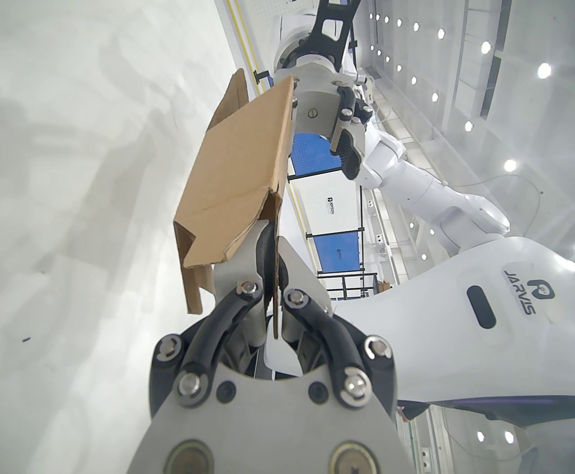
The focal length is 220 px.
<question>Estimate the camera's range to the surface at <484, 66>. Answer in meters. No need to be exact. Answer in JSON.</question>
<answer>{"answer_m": 3.16}</answer>
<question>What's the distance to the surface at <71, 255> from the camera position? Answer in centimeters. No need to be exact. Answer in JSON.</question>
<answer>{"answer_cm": 15}</answer>
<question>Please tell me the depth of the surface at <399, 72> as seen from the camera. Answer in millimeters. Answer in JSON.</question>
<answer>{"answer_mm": 5361}</answer>
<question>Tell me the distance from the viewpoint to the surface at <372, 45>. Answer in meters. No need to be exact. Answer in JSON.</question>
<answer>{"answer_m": 5.43}</answer>
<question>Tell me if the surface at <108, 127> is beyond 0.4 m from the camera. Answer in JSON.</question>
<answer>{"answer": false}</answer>
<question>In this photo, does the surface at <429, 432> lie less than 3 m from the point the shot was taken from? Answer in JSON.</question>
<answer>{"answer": false}</answer>
